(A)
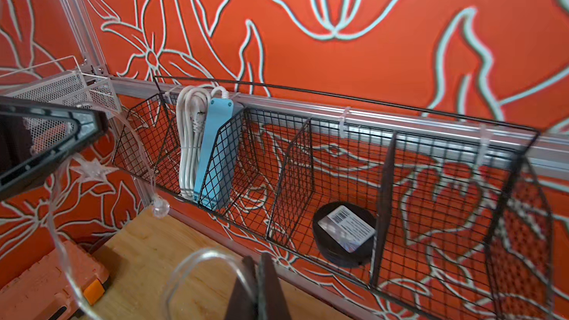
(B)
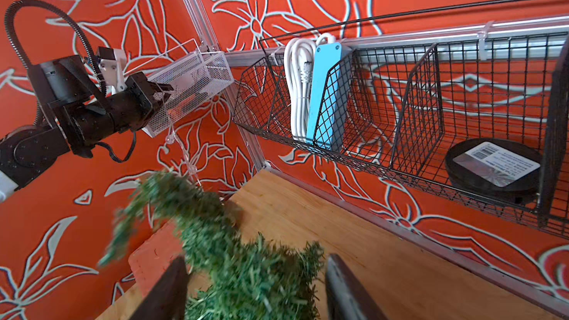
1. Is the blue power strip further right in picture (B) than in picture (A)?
Yes
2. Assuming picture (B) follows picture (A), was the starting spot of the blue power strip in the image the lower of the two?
Yes
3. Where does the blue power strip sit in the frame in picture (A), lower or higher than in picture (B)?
Lower
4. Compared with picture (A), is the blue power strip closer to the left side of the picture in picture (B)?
No
